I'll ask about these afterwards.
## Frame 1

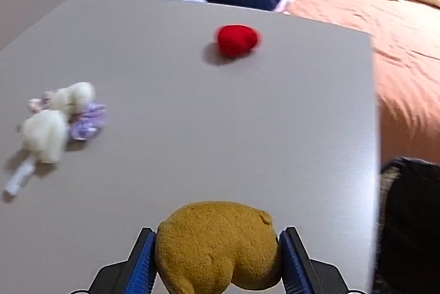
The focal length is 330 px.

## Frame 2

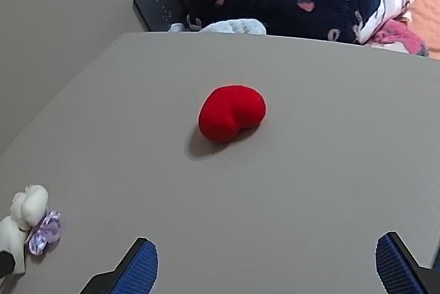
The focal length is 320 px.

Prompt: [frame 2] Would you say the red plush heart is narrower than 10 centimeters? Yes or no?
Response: yes

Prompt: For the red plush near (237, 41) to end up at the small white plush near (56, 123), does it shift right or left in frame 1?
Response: left

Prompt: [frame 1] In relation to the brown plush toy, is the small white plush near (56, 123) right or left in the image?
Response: left

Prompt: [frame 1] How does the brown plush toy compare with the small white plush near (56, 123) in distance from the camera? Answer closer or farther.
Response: closer

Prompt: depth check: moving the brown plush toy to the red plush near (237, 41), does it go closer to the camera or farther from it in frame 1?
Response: farther

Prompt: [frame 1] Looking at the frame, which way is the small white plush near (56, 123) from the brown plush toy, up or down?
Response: up

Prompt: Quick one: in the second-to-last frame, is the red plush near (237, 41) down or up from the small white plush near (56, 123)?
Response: up

